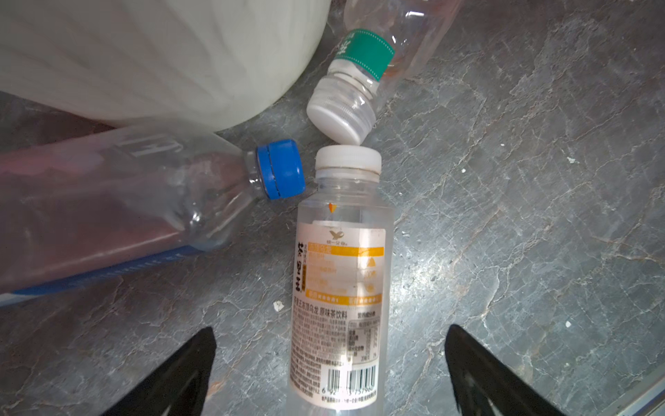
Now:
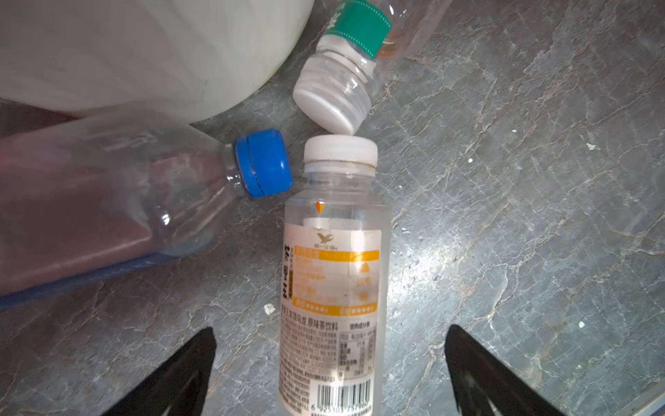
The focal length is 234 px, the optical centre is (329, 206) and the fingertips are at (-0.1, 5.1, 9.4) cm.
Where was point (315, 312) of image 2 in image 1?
[326, 302]
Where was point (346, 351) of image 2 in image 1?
[354, 337]
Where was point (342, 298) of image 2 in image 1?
[351, 289]
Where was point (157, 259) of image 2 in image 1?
[186, 252]
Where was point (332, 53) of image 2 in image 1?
[341, 74]
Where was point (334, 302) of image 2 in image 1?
[344, 292]
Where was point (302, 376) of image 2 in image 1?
[314, 361]
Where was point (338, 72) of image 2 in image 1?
[348, 91]
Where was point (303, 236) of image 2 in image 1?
[316, 234]
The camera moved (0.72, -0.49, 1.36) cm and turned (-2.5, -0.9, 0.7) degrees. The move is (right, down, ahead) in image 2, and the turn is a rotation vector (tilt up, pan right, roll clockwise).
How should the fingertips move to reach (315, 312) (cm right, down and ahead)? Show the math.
In image 1: (326, 302)
Lens distortion: small
Without the rotation = (326, 302) rotated by (2.5, 0.9, -0.7) degrees = (331, 290)
Shift in y = 290 - 312 = -22 px
Pixels from centre = 290 - 206 = 84 px
Depth = (focal length * move down - pixels from centre * move ahead) / shift = (234 * (-0.49) - 84 * 1.36) / (-22) = (-114.66 - 114.24) / (-22) = -228.9 / (-22) = 10.4 cm
Right of the camera: about -0.6 cm
Down from the camera: about 4.4 cm
Offset = (right, down, depth) - fingertips = (-0.6, 4.4, 10.4) - (-0.1, 5.1, 9.4) = (-0.5, -0.7, 1.0) cm
Between the fingers? maybe
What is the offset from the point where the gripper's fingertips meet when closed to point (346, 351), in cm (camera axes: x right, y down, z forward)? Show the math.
In image 1: (354, 337)
Lens distortion: small
Without the rotation = (354, 337) rotated by (2.5, 0.9, -0.7) degrees = (359, 324)
Shift in y = 324 - 351 = -27 px
Pixels from centre = 324 - 206 = 118 px
Depth = (focal length * move down - pixels from centre * move ahead) / shift = (234 * (-0.49) - 118 * 1.36) / (-27) = (-114.66 - 160.48) / (-27) = -275.14 / (-27) = 10.2 cm
Right of the camera: about 0.7 cm
Down from the camera: about 5.9 cm
Offset = (right, down, depth) - fingertips = (0.7, 5.9, 10.2) - (-0.1, 5.1, 9.4) = (0.8, 0.8, 0.8) cm
Between the fingers? maybe
